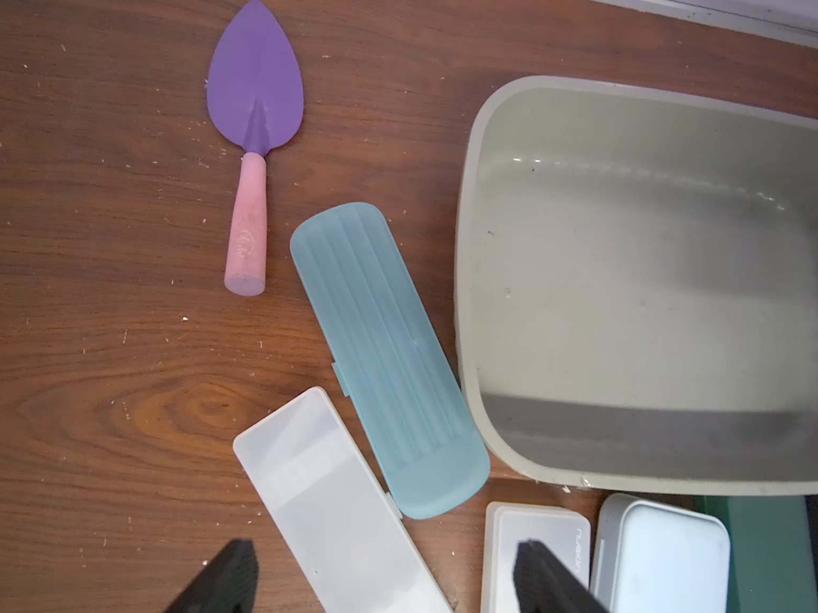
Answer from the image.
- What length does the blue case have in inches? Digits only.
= 8.8
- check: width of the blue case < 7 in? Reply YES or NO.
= YES
